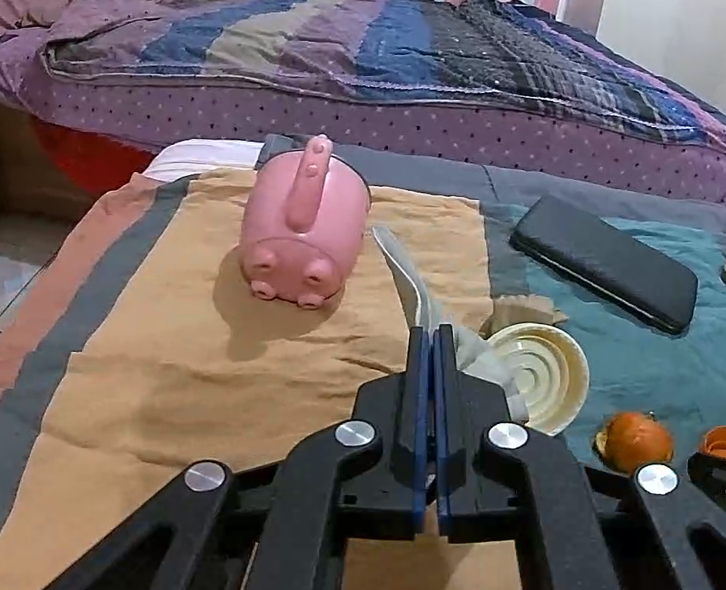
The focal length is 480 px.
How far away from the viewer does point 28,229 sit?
3.624 ft

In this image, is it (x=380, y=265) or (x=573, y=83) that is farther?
(x=573, y=83)

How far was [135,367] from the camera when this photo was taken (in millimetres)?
226

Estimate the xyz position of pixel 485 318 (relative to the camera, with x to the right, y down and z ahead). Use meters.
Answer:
(0.075, 0.015, 0.290)

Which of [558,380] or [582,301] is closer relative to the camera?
[558,380]

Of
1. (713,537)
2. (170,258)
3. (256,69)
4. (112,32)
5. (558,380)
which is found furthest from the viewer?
(112,32)

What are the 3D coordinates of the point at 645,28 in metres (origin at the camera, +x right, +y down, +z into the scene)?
(1.319, -1.234, 1.711)

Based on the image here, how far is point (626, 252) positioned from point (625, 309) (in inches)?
2.16

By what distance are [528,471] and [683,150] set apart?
39.17 inches

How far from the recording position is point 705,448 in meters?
0.20

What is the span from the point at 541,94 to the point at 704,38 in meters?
1.81

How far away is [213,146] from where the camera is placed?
432mm

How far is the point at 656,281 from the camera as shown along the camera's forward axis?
312mm

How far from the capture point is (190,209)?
34.0 centimetres

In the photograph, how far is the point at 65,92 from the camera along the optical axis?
2.767 ft

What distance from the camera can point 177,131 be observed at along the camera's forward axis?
872 millimetres

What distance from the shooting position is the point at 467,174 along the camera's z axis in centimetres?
42.4

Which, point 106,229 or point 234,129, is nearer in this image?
point 106,229

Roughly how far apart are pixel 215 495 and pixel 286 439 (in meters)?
0.14

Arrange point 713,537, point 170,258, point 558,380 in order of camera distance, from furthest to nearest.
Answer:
point 170,258 → point 558,380 → point 713,537

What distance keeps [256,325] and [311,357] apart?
38mm

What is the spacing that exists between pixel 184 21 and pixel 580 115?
92.9 cm

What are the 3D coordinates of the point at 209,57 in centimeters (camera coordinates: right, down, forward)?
(-32.0, -45.5, 83.6)
